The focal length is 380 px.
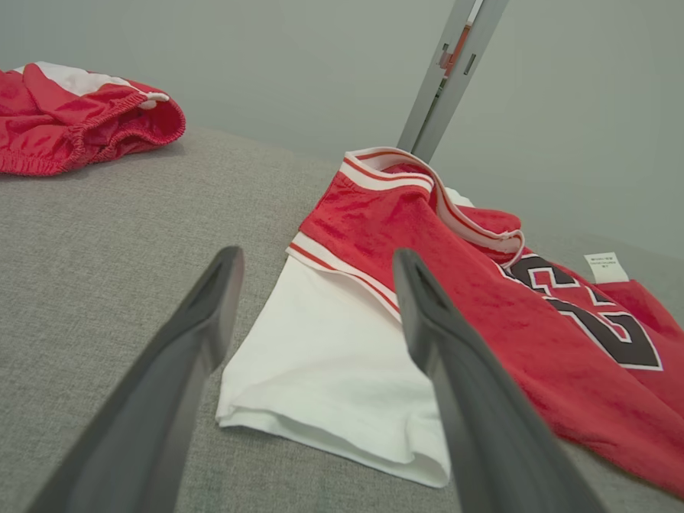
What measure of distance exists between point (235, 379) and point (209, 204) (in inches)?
6.11

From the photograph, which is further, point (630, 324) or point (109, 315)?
point (630, 324)

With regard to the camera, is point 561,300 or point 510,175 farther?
point 510,175

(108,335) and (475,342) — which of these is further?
(108,335)

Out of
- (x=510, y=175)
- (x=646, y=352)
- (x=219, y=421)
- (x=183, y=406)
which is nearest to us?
(x=183, y=406)

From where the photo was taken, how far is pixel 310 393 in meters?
0.182

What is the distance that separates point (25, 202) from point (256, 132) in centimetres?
52.5

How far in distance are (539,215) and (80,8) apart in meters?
0.972

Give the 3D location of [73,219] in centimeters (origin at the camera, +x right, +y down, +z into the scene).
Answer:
(-18.1, -2.5, 23.3)

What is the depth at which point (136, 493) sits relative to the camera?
0.175ft

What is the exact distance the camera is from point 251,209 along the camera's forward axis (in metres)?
0.299

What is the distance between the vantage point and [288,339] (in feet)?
0.686

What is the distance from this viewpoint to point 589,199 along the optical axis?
816 millimetres

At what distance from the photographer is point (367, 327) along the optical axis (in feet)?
0.745

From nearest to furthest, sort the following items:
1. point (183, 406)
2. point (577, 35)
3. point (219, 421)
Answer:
point (183, 406)
point (219, 421)
point (577, 35)

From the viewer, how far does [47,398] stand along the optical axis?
154mm

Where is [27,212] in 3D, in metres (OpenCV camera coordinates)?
(-0.210, -0.029, 0.226)

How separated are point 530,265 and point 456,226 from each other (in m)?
0.070

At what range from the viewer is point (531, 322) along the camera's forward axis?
0.817 feet

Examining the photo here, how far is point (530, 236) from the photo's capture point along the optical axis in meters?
0.424

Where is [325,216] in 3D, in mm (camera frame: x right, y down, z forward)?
(-11, -29, 266)

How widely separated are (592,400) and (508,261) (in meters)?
0.102

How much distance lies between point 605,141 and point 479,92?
27.3 centimetres
